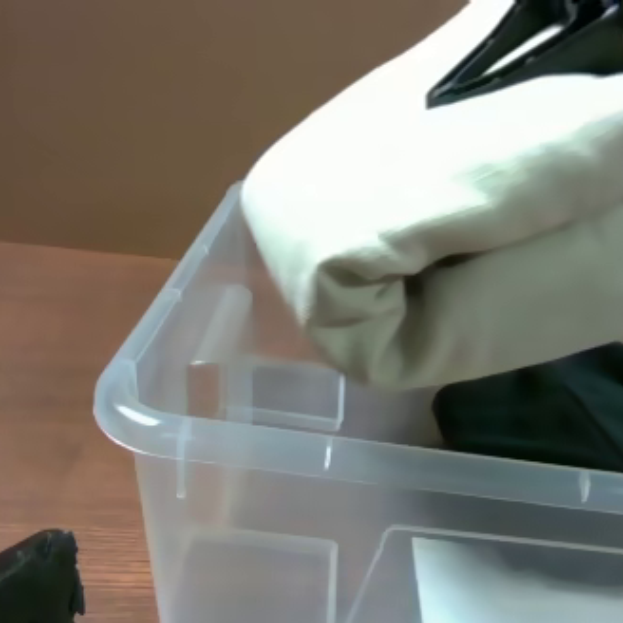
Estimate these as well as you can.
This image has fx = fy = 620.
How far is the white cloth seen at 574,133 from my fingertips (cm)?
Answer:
The white cloth seen at 574,133 is 11.5 centimetres away.
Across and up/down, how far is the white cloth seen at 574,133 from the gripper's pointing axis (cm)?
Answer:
Move 4.9 centimetres to the right and 5.2 centimetres up.
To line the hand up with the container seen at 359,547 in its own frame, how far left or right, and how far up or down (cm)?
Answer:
The in-plane displacement from the gripper axis to the container seen at 359,547 amounts to 0.7 centimetres to the left and 8.8 centimetres down.
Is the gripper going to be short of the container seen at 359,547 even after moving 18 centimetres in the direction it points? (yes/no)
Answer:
no
